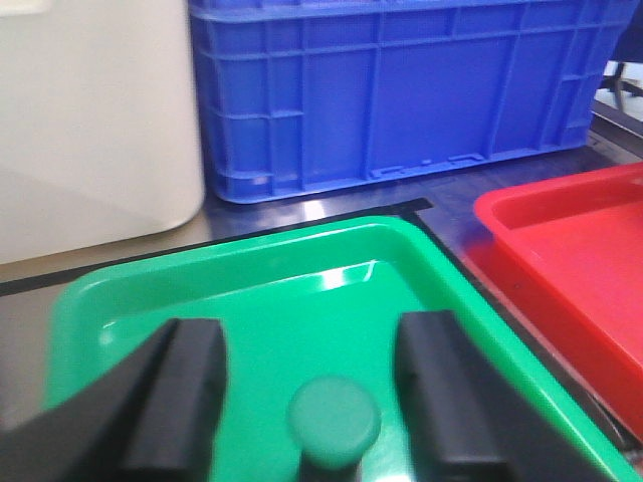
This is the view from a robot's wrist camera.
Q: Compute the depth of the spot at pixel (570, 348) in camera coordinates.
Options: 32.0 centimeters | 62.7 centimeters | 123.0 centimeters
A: 32.0 centimeters
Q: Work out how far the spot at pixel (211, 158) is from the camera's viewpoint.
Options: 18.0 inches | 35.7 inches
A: 18.0 inches
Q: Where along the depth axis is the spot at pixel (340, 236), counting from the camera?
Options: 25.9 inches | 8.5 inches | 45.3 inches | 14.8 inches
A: 14.8 inches
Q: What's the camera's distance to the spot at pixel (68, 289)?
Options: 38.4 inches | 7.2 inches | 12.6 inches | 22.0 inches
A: 12.6 inches
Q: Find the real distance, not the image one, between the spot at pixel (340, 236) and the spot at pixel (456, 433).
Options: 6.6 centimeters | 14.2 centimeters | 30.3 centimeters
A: 30.3 centimeters
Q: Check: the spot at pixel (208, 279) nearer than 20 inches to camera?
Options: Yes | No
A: Yes
